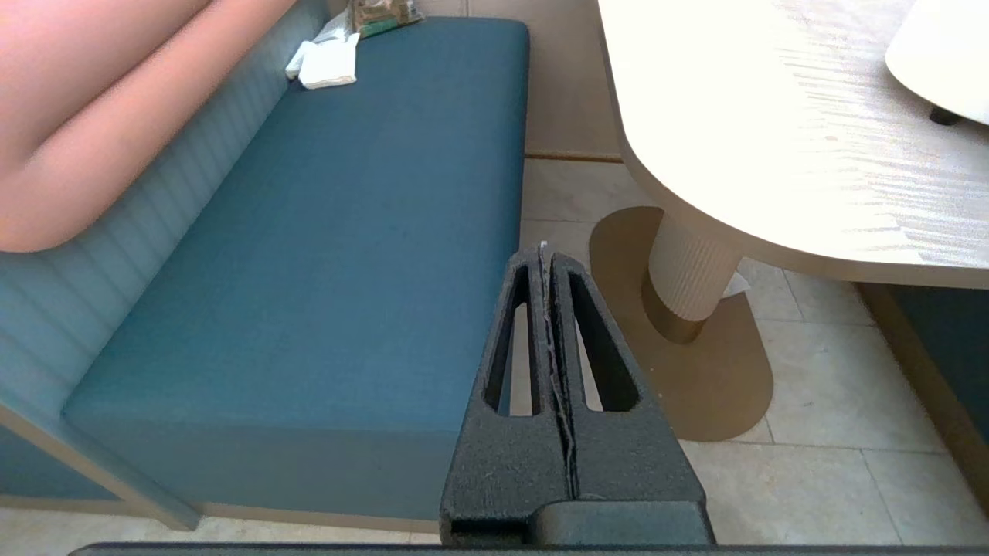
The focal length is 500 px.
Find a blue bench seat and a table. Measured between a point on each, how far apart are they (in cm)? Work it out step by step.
Blue bench seat: pixel (347, 232), depth ≈ 79.1 cm
Table: pixel (772, 116), depth ≈ 46.7 cm
Offset across the image ≈ 49.8 cm
Depth offset = 79.1 − 46.7 = 32.4 cm
Distance = √(offset across the image² + depth offset²) = √(49.8² + 32.4²) = 59.4 cm
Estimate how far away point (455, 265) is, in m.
0.742
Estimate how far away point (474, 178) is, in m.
0.876
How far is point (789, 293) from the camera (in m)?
1.300
